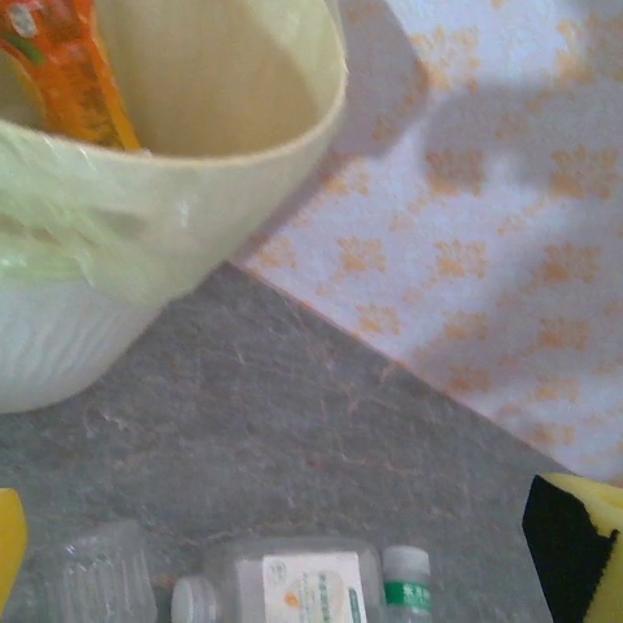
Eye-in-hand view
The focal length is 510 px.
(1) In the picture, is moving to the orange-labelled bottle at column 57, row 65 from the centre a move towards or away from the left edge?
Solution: towards
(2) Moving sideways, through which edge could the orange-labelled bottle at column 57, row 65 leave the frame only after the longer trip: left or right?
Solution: right
